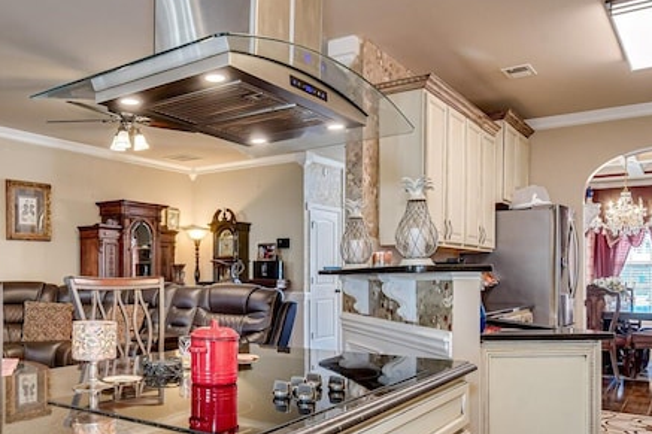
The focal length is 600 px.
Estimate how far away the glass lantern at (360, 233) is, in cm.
333.4
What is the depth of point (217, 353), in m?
1.354
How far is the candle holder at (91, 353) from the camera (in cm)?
156.1
